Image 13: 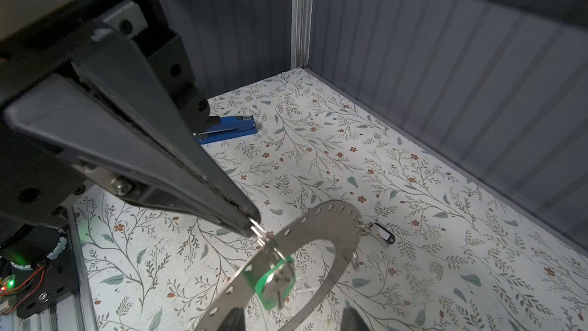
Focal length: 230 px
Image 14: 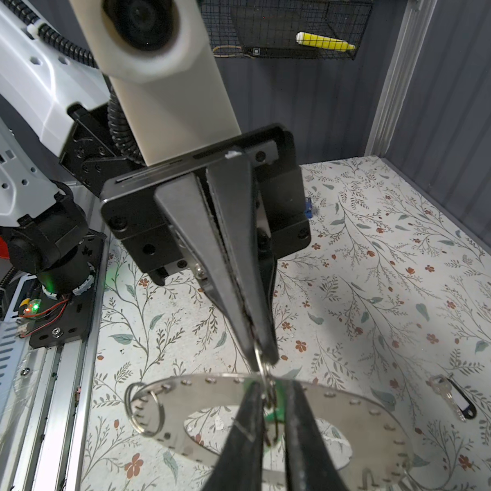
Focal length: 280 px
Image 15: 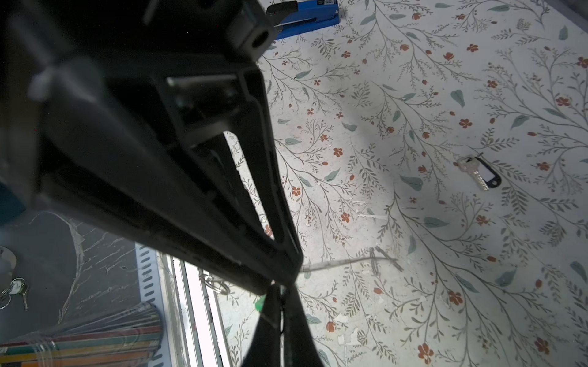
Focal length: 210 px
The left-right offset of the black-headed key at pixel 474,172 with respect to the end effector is 28 centimeters to the right.
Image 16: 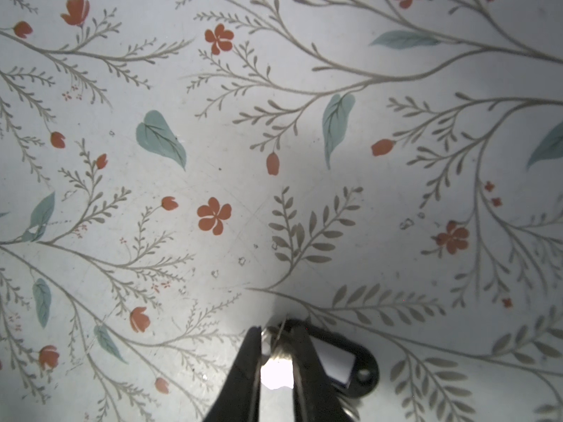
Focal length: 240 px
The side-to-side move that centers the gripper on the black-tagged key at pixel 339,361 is 3 centimeters to the right.
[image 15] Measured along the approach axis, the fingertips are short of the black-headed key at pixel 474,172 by 21 centimeters.
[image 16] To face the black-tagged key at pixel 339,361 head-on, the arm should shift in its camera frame down.
